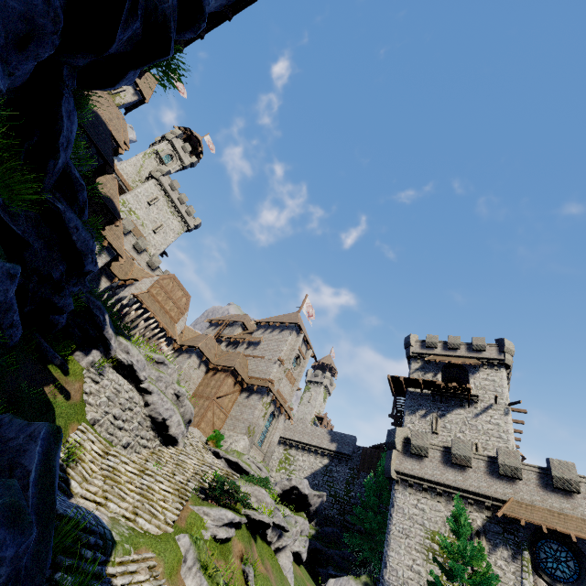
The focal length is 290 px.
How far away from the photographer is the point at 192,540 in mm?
10633

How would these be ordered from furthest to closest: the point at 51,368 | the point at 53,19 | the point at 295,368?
the point at 295,368, the point at 51,368, the point at 53,19

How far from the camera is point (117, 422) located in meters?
15.0

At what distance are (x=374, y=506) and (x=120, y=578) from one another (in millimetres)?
28883

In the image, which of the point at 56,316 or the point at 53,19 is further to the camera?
the point at 56,316

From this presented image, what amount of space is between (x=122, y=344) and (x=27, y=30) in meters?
14.0

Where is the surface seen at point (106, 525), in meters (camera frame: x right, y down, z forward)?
(-5.51, 6.86, 8.66)

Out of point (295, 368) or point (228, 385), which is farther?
point (295, 368)

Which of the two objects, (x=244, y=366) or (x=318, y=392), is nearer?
(x=244, y=366)

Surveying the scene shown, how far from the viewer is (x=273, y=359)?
111 ft

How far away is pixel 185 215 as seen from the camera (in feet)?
176

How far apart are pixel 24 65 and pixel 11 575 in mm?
7597

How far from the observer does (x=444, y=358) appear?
3516cm

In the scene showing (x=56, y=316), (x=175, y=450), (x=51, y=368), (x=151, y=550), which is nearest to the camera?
(x=151, y=550)

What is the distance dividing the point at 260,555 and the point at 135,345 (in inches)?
537

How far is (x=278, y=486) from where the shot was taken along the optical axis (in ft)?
87.5

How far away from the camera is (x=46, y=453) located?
6.00m

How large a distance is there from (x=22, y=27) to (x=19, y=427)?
24.5 feet

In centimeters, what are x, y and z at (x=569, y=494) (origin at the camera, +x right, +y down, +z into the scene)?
(1814, 1326, 1925)

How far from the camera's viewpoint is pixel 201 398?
95.0 feet

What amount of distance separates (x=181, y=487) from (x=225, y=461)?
12836 millimetres

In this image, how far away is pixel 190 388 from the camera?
97.7ft

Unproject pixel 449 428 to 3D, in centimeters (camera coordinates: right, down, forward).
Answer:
(1598, 1382, 2998)
